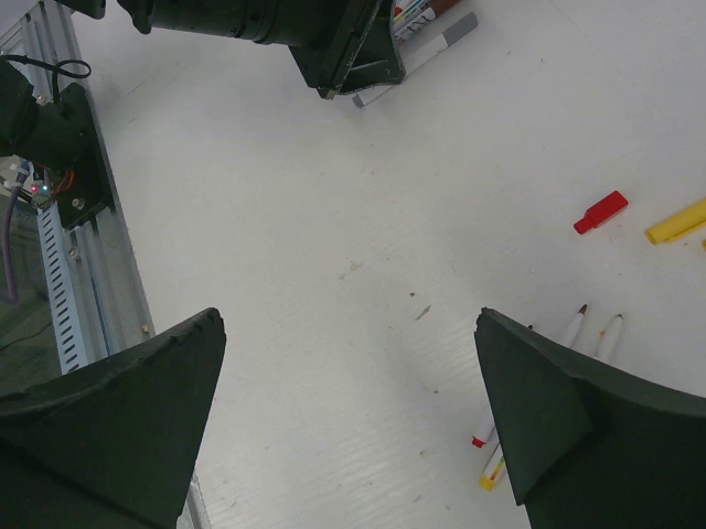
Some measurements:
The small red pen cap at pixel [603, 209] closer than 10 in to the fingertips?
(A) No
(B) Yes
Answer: B
